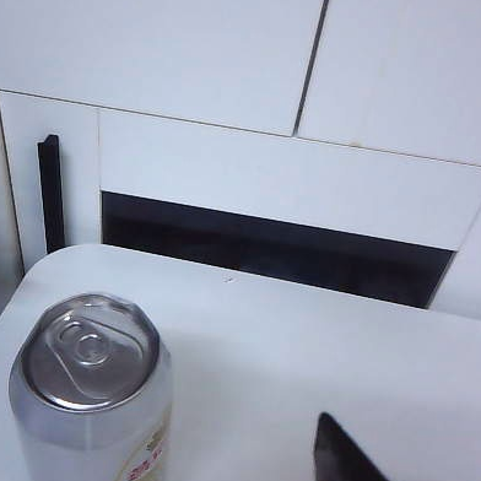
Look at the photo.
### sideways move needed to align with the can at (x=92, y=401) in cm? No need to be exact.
3 centimetres to the left

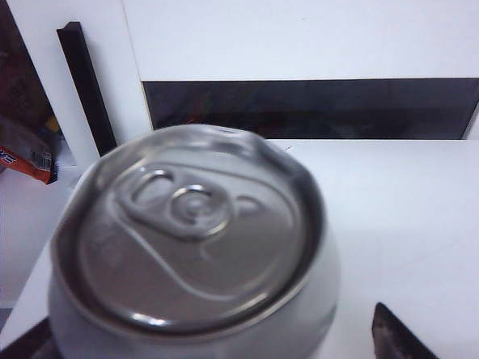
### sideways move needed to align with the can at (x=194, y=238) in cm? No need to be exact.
3 centimetres to the left

